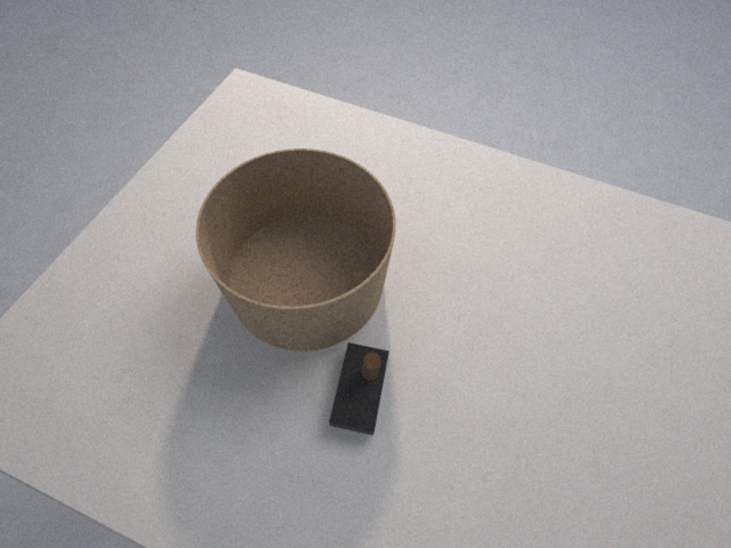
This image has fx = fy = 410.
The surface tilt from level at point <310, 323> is 89 deg.
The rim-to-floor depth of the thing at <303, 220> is 10 cm.
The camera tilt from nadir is 30 deg.
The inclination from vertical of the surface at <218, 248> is 1 deg.
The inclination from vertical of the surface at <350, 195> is 1 deg.
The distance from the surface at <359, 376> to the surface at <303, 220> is 19 cm.
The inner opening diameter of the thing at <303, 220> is 16 cm.
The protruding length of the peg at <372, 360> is 3 cm.
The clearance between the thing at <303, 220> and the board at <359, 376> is 1 cm.
